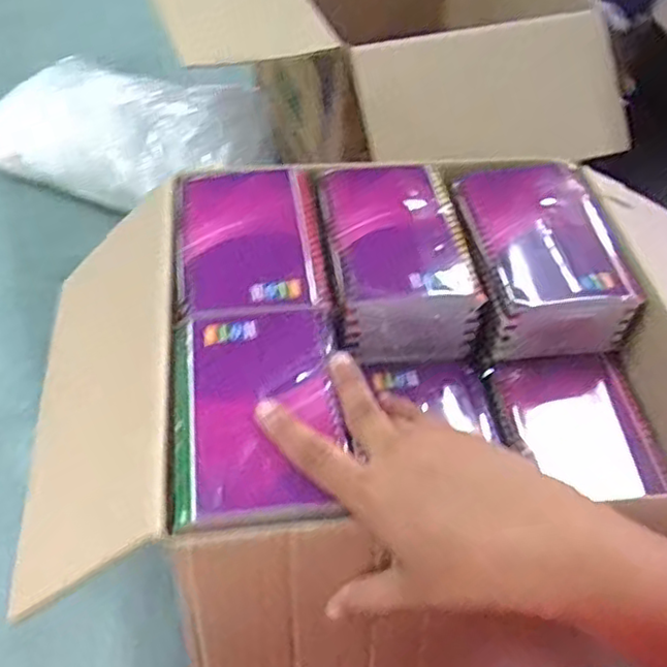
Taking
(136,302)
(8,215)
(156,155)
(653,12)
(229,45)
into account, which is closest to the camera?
(136,302)

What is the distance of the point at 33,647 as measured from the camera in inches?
22.25

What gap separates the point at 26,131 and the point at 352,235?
60.1 cm

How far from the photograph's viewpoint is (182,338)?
1.376ft

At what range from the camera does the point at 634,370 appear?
0.479m

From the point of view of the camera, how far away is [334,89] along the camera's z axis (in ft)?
2.140

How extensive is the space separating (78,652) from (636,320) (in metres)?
0.487

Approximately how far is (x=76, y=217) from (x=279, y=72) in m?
0.299

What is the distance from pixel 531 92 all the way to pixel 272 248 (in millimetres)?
523

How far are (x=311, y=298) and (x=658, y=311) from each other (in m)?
0.214

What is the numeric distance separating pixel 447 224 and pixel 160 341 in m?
0.207

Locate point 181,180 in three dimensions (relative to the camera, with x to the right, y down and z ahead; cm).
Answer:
(-10.7, -10.8, 49.7)

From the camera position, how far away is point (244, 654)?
1.281 feet

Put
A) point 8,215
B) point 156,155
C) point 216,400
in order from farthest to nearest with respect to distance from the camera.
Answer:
point 8,215
point 156,155
point 216,400

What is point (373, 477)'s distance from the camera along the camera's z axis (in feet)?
1.090

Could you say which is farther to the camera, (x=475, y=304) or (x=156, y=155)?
(x=156, y=155)

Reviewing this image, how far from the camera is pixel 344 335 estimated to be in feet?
1.467

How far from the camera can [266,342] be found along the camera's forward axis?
41.5cm

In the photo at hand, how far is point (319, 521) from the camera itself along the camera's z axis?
1.119ft

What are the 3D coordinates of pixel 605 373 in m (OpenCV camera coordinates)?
(0.182, 0.027, 0.473)

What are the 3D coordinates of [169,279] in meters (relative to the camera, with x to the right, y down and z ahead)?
(-0.103, -0.034, 0.443)

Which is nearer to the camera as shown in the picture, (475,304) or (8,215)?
(475,304)

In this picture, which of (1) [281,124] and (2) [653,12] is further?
(2) [653,12]
